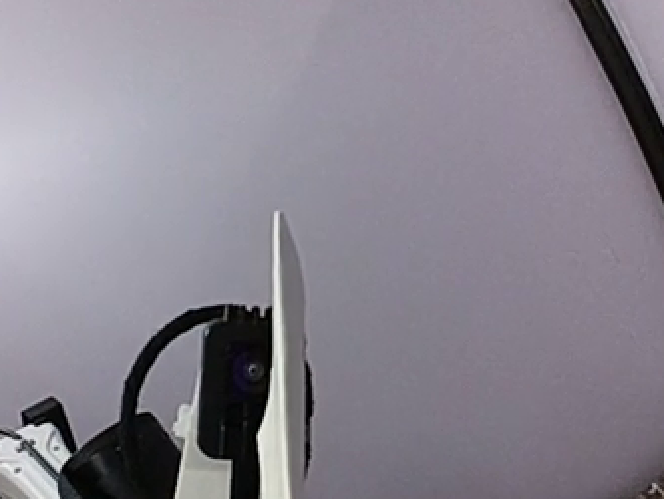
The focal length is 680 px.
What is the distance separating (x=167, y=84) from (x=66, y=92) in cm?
11.4

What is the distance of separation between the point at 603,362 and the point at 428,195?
0.31 metres

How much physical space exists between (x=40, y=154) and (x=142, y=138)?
114 millimetres

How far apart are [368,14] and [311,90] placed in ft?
0.39

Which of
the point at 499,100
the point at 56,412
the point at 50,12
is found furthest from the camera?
the point at 499,100

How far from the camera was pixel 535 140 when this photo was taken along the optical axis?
0.80 metres

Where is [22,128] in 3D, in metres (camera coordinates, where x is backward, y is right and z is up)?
(-0.689, -0.338, 0.136)

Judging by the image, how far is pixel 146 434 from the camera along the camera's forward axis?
304mm

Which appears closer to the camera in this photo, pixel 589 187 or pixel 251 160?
pixel 251 160

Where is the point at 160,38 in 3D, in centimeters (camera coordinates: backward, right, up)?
(-72.1, -19.0, 23.7)

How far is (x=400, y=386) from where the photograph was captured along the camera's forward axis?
752mm

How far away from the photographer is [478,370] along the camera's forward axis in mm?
769

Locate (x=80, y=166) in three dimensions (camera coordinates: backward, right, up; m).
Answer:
(-0.700, -0.271, 0.092)

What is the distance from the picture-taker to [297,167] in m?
0.74

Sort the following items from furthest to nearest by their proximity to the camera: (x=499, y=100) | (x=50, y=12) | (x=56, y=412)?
(x=499, y=100), (x=50, y=12), (x=56, y=412)

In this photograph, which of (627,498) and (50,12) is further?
(627,498)

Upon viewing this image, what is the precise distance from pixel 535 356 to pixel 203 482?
620mm

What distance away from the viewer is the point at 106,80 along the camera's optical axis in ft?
2.32

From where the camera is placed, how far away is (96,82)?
70.7cm

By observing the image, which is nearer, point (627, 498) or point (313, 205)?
point (313, 205)

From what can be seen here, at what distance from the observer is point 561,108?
2.645 ft

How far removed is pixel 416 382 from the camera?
0.76 metres

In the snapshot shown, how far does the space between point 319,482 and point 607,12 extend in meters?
0.68
